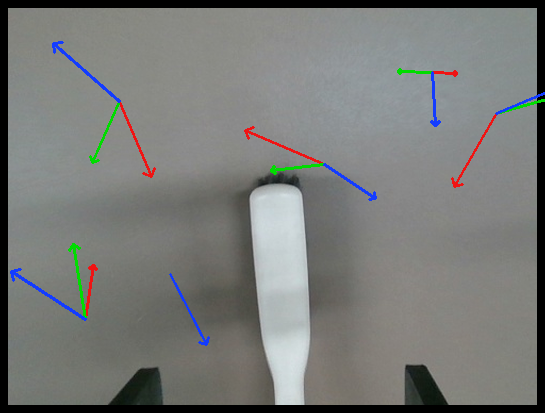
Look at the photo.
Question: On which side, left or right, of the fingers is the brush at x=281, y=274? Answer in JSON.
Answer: {"answer": "left"}

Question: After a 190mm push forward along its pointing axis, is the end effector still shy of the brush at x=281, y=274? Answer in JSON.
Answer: {"answer": false}

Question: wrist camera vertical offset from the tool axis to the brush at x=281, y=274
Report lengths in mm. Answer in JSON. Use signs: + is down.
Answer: {"down_mm": -3}

